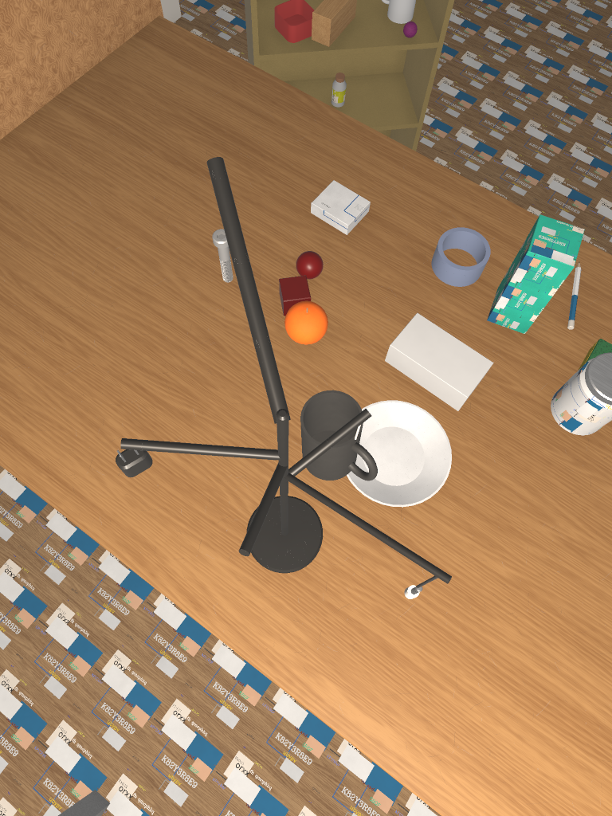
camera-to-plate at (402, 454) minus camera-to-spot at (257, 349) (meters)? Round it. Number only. 0.47
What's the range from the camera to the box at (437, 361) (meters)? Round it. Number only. 0.92
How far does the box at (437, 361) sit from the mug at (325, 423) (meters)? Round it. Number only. 0.27
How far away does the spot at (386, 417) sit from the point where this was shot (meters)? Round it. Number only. 0.93
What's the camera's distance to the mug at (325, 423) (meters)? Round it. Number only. 0.74
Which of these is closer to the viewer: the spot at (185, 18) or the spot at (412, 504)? spot at (412, 504)
